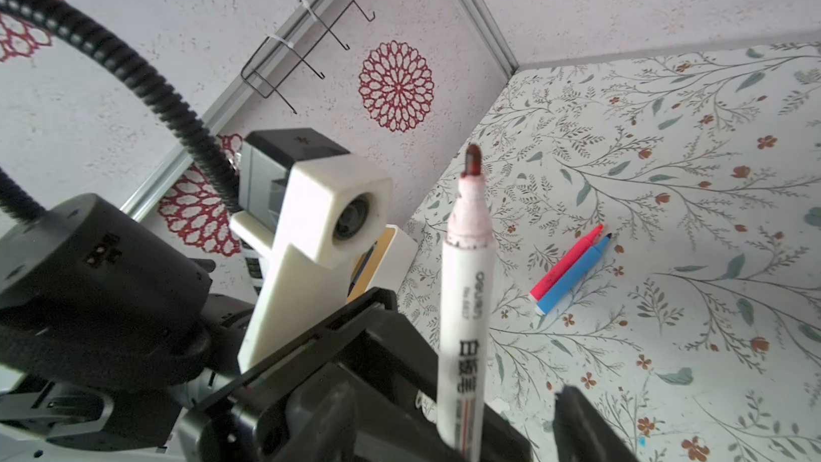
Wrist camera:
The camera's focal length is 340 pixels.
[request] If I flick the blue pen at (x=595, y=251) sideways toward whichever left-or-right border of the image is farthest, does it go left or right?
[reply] left
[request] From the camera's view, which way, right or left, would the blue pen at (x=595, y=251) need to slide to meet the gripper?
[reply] left
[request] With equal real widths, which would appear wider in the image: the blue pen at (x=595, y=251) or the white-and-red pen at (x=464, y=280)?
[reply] the white-and-red pen
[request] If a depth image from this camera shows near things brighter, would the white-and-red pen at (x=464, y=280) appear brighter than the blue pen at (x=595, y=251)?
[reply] yes
